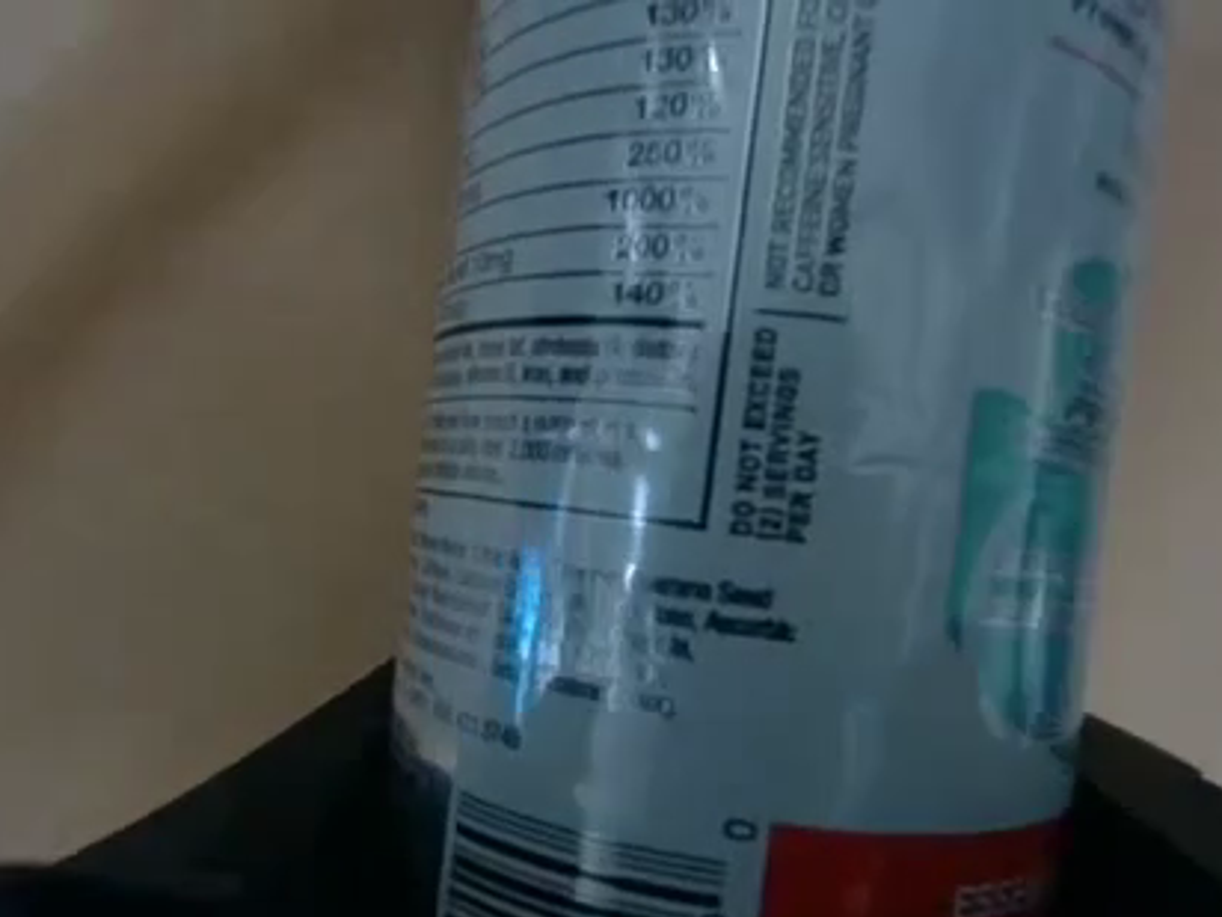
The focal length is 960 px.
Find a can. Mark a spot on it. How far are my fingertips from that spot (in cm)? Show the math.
Where the fingertips would meet: at (695, 712), depth ≈ 11.0 cm
Can: at (787, 286), depth ≈ 6.3 cm
Ahead = object depth - fingertip depth = 6.3 - 11.0 = -4.7 cm
Right of the fingertips ≈ 0.2 cm
Down from the fingertips ≈ -3.6 cm
Straight-line distance = sqrt(ahead^2 + right^2 + down^2) = sqrt((-4.7)^2 + 0.2^2 + (-3.6)^2) = 5.9 cm
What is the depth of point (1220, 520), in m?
0.150
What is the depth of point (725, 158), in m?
0.063
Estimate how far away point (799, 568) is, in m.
0.063
